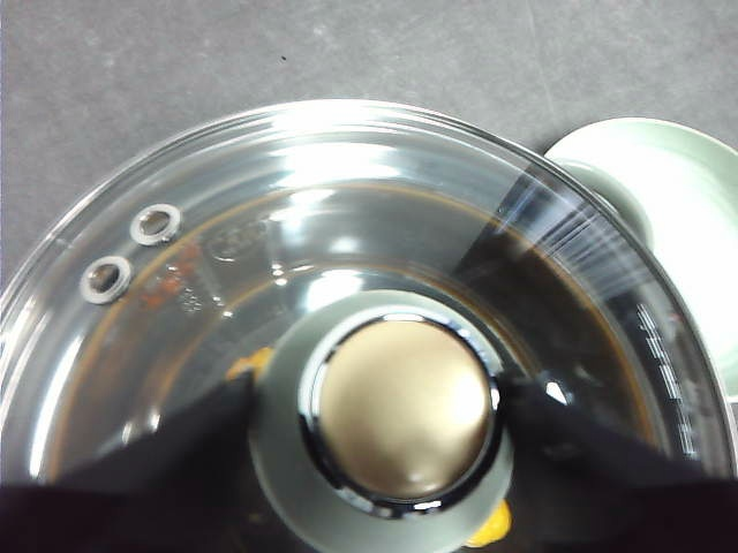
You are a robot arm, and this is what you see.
Question: i need the depth for the spot at pixel (654, 278)
Use inches.
Answer: 8

Question: What's the camera depth reading for the knob located at (398, 408)? Use inches.
Answer: 4

Question: Measure the straight-line distance from the spot at pixel (432, 432) to the spot at pixel (319, 55). Use inches.
Answer: 14

Question: Can you tell how much farther the camera is from the spot at pixel (319, 55) than from the spot at pixel (432, 432)? Use inches.
Answer: 11

Question: distance from camera to the spot at pixel (543, 161)? Use inches.
Answer: 8

Question: How far does the camera sit from the spot at pixel (627, 38)? Use inches.
Answer: 17

